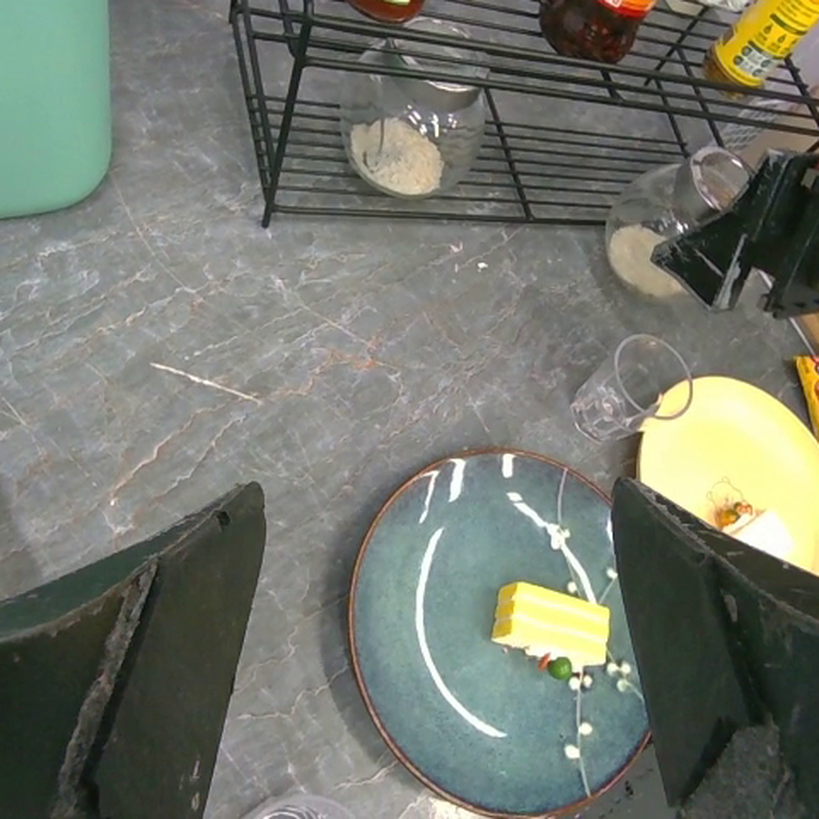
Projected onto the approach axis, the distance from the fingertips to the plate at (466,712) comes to 3.4 cm.
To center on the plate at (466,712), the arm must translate right.
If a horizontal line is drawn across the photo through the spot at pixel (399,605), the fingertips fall above it.
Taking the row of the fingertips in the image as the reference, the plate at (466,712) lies below it.
